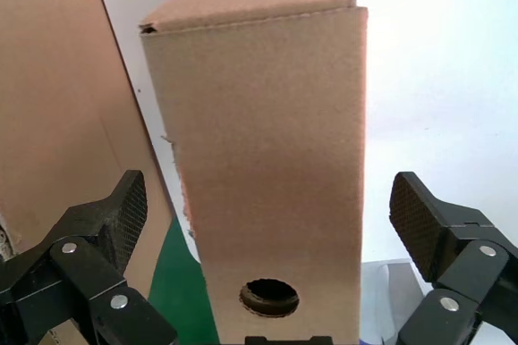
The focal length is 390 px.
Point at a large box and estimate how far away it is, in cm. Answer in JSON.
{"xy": [254, 40], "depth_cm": 9.1}
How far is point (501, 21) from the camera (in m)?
0.313
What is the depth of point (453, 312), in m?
0.081
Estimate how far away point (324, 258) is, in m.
0.125
